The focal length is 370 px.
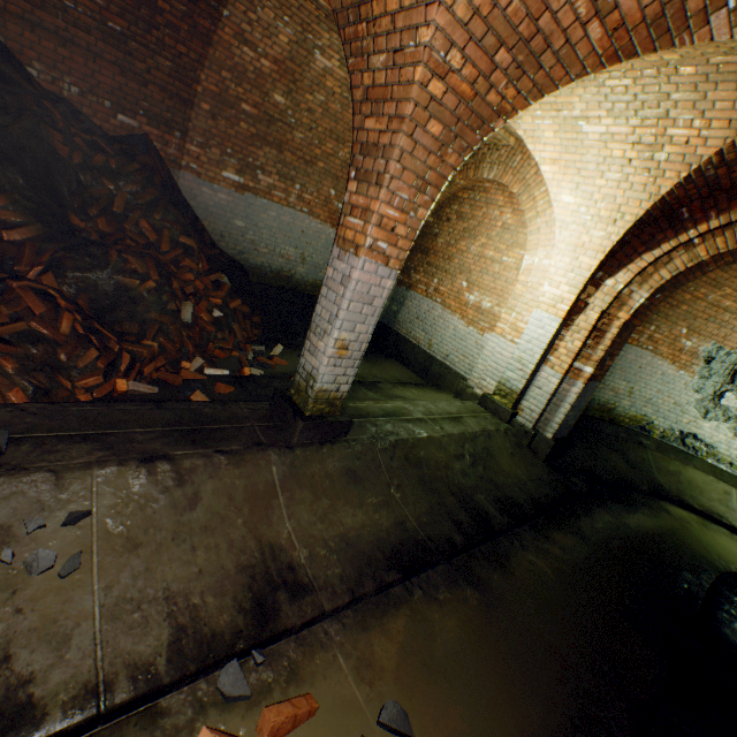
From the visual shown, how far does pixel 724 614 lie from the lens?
4.12 meters

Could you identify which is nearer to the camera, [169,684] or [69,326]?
[169,684]

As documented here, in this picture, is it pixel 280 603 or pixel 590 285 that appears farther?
pixel 590 285

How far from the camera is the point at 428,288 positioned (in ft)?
27.6

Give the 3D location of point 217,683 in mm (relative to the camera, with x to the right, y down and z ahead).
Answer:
(-836, 1739, 2035)

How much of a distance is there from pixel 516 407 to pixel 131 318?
5.81 m

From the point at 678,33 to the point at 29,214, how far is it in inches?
232

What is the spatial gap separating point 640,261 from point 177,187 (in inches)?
284

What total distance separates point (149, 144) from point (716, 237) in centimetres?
800

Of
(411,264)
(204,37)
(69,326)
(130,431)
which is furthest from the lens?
(411,264)

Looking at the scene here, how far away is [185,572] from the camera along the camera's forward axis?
2352 mm

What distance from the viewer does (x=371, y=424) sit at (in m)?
4.42

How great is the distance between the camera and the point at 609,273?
5.30 metres

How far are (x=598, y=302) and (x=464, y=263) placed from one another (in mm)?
2966

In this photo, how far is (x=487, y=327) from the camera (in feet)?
23.8

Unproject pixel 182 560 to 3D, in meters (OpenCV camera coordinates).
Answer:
(-1.21, 1.25, 2.40)

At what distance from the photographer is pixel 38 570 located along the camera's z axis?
6.57 ft

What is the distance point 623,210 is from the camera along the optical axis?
4.76 m

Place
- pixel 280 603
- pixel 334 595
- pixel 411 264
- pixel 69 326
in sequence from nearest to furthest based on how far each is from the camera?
pixel 280 603 → pixel 334 595 → pixel 69 326 → pixel 411 264

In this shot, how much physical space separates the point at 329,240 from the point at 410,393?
407cm

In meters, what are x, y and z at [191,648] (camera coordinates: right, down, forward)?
(-0.98, 1.55, 2.03)

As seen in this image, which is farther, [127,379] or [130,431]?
[127,379]

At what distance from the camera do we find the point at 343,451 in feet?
12.3
